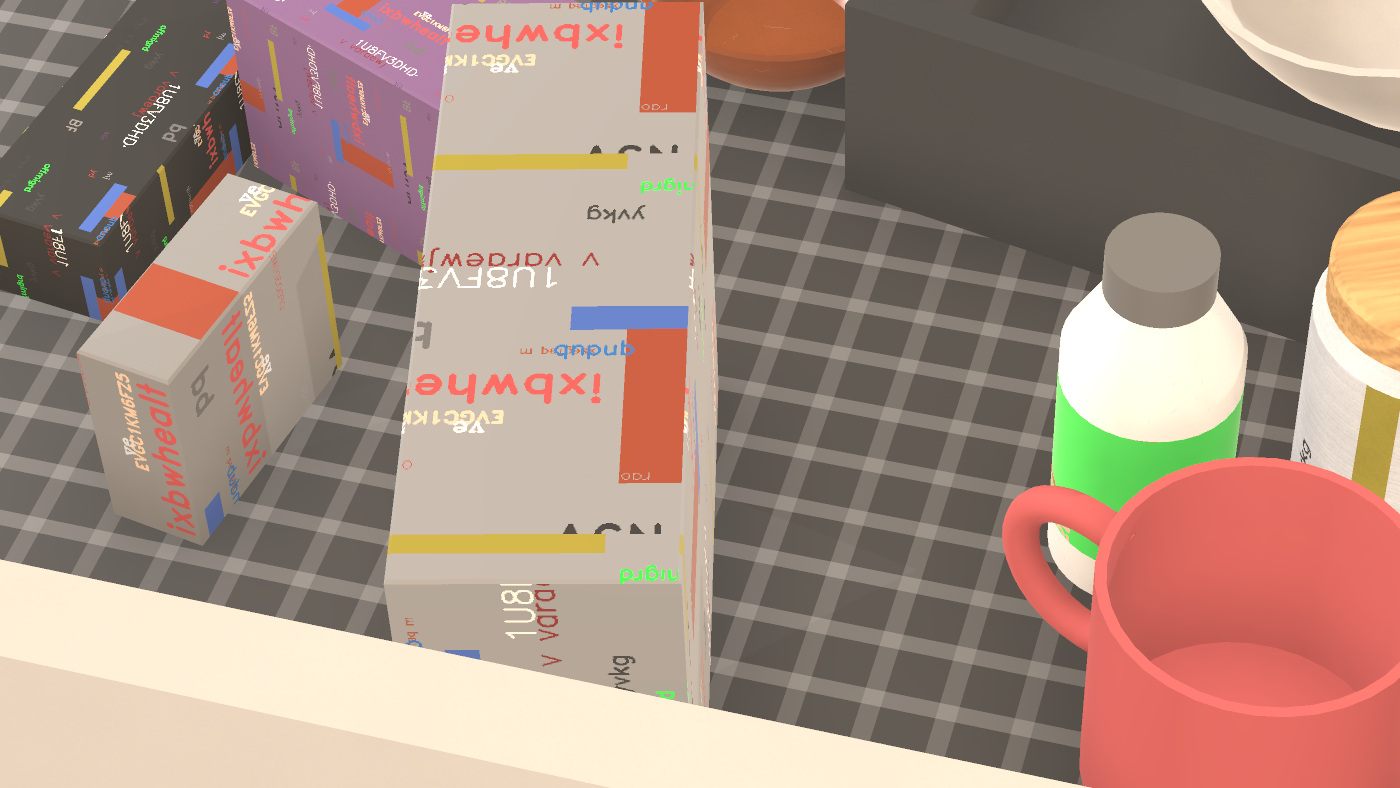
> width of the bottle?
4.9 centimetres
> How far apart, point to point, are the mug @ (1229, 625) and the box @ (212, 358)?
29.0 centimetres
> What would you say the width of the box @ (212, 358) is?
9.8 centimetres
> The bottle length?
7.5 centimetres
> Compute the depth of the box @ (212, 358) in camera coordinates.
93.2 centimetres
